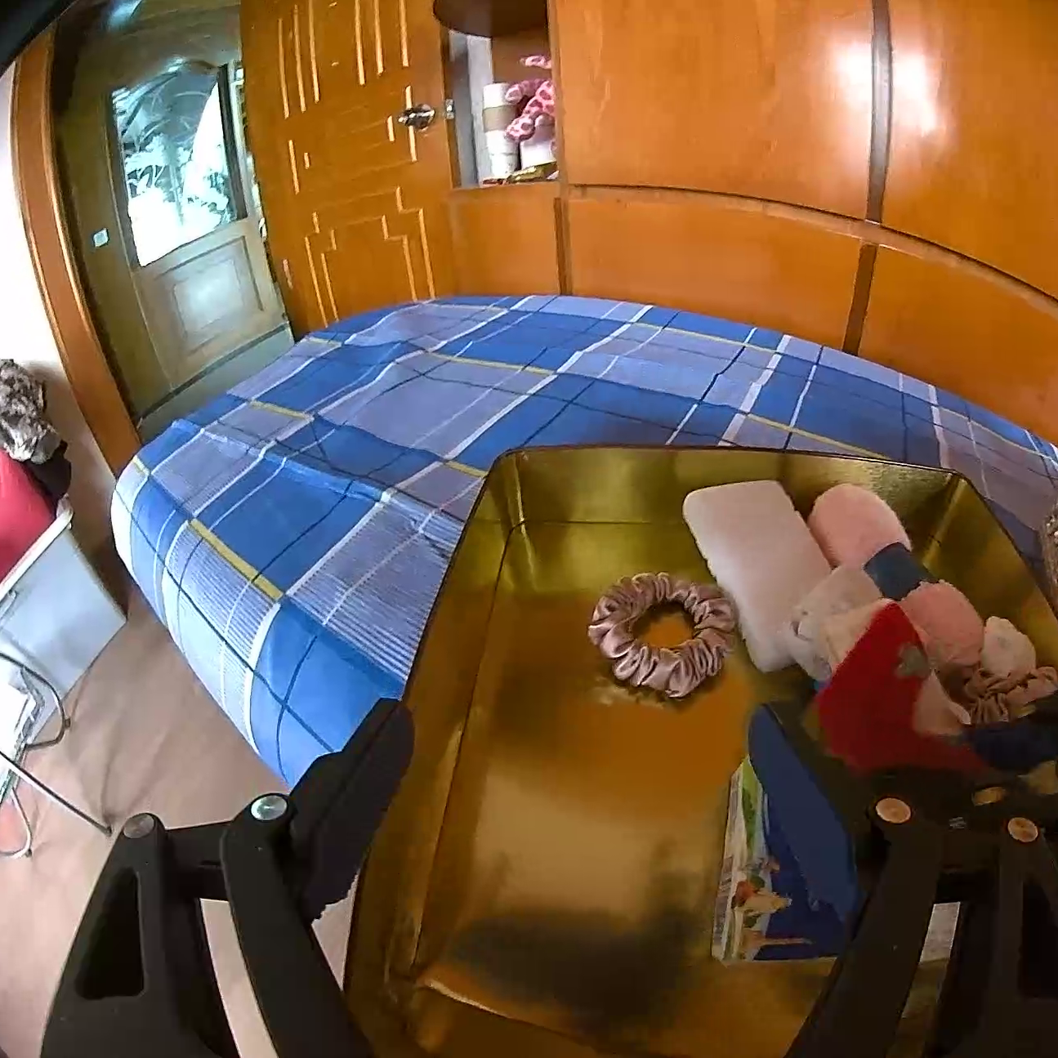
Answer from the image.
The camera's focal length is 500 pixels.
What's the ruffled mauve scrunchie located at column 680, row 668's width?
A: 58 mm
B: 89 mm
A
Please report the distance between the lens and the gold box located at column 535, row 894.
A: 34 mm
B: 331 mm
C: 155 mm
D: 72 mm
C
